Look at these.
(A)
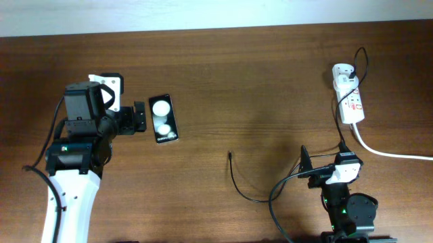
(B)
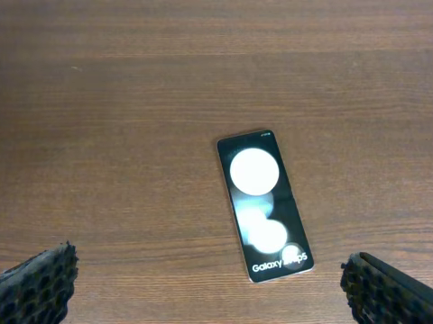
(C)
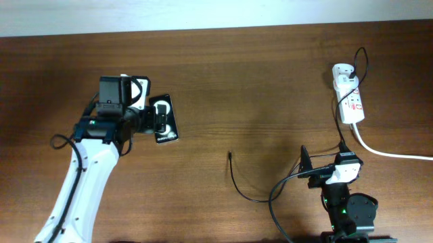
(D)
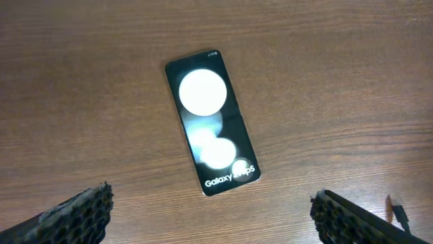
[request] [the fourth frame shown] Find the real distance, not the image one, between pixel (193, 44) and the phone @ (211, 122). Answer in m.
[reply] 0.101 m
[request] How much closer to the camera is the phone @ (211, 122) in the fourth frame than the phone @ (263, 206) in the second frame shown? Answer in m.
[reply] 0.067 m
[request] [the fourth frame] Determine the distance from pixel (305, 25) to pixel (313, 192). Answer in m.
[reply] 0.213 m
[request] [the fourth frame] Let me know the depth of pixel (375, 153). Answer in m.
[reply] 0.271 m
